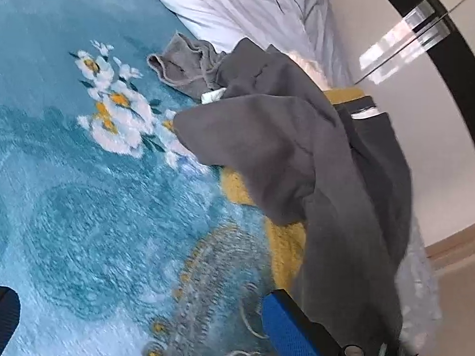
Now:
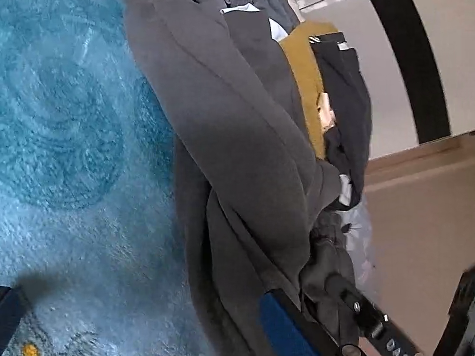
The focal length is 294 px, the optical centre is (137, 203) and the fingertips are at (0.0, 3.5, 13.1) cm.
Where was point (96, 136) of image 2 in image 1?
out of view
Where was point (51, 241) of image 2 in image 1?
out of view
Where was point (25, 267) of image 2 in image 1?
out of view
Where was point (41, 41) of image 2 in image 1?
out of view
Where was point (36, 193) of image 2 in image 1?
out of view
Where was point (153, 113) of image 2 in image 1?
[54, 220]
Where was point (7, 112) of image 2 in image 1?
out of view
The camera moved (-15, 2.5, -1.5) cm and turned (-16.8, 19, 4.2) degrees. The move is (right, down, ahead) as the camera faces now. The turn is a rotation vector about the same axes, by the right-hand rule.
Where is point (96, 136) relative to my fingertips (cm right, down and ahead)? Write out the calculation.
In image 1: out of view, so can't triangulate
Depth ≈ 16.3 cm
Right of the camera = (x - centre x) × depth / focal length = (96 - 137) × 16.3 / 294 = -2.3 cm
Down from the camera = (y - centre y) × depth / focal length = (136 - 203) × 16.3 / 294 = -3.7 cm
From the fingertips = (right, down, depth) - fingertips = (-2.3, -3.7, 16.3) - (0.0, 3.5, 13.1) = (-2.3, -7.2, 3.2) cm
Between the fingers? no
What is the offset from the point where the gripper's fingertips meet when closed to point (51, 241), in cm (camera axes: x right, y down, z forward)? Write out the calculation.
In image 1: out of view, so can't triangulate
Depth ≈ 13.0 cm
Right of the camera = (x - centre x) × depth / focal length = (51 - 137) × 13.0 / 294 = -3.8 cm
Down from the camera = (y - centre y) × depth / focal length = (241 - 203) × 13.0 / 294 = 1.7 cm
From the fingertips = (right, down, depth) - fingertips = (-3.8, 1.7, 13.0) - (0.0, 3.5, 13.1) = (-3.8, -1.8, -0.1) cm
Between the fingers? maybe
